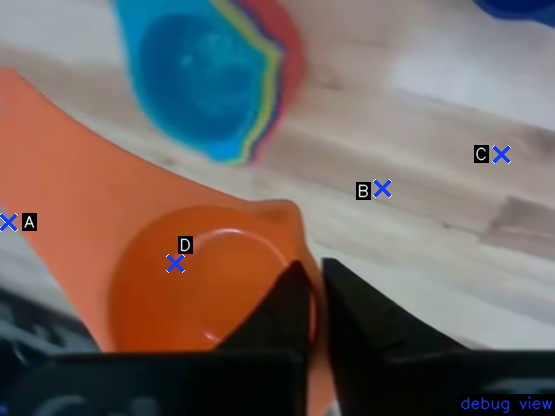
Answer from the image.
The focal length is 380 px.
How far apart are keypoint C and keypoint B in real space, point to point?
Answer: 72mm
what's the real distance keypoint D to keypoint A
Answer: 414mm
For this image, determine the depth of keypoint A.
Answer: 422mm
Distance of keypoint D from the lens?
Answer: 112mm
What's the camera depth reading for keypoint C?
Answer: 215mm
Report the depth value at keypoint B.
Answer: 252mm
